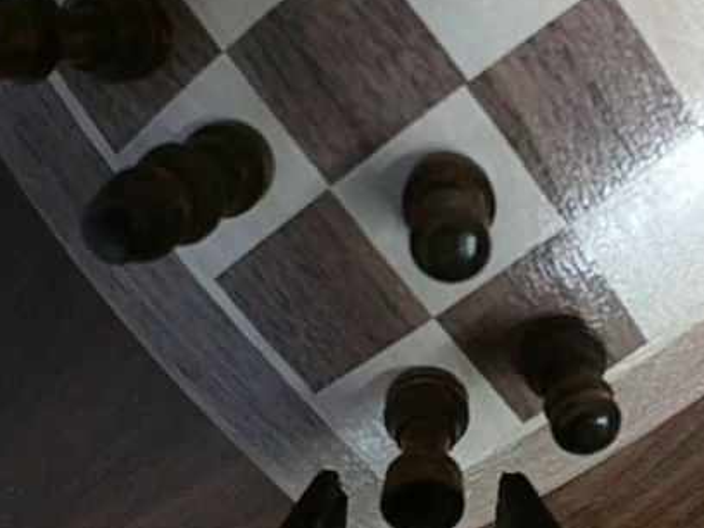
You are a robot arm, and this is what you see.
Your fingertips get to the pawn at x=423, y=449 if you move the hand zero centimetres to the right, one centimetre up and zero centimetres forward.
